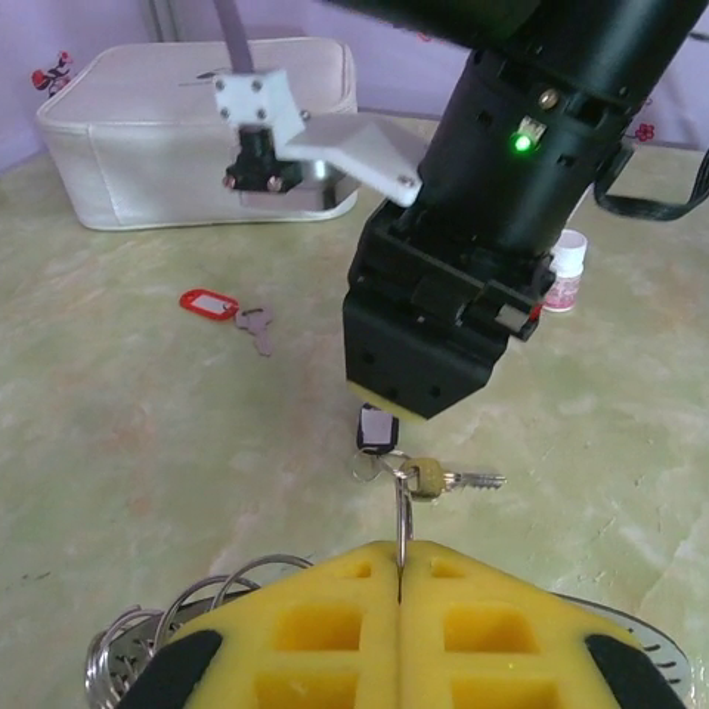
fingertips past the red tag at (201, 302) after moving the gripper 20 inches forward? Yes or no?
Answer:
yes
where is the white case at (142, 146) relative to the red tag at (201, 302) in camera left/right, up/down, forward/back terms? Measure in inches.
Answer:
left: 2.3 inches, up: 4.9 inches, forward: 1.3 inches
